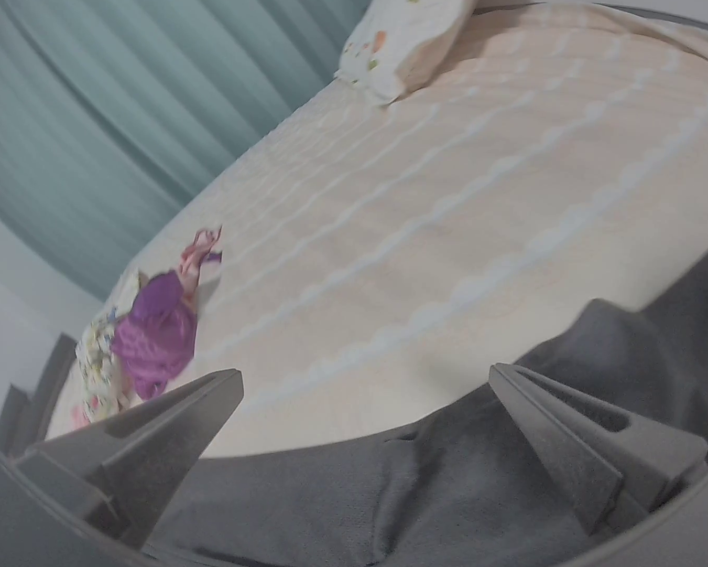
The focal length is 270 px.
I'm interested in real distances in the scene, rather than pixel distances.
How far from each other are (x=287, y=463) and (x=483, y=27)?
0.69 m

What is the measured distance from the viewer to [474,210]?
0.19 metres

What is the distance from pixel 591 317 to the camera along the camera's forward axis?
0.10 m

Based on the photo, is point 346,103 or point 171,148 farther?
point 171,148

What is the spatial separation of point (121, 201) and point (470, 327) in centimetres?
197.4

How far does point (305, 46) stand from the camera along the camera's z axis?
0.97m

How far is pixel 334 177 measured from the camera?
1.148 ft

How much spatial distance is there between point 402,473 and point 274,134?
1015 millimetres

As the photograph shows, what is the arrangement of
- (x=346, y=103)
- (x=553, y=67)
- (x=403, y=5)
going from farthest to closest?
(x=346, y=103) → (x=403, y=5) → (x=553, y=67)

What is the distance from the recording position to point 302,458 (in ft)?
0.51

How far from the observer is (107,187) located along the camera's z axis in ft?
4.04

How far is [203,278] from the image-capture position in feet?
1.42

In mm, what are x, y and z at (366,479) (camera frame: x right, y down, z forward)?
(6, 100, 126)

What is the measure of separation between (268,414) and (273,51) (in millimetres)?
1437

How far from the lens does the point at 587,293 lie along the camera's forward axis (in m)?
0.12

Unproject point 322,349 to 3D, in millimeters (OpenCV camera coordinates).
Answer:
(-24, 50, 206)

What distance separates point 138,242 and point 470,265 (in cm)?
204.7

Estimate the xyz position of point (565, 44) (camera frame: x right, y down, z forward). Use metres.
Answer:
(0.281, -0.296, 0.206)

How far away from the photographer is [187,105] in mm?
1057

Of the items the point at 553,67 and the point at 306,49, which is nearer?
the point at 553,67

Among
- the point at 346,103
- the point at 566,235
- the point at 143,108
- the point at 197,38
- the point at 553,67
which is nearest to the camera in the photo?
the point at 566,235

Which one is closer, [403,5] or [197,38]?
[403,5]

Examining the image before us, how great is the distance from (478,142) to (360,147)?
182 mm
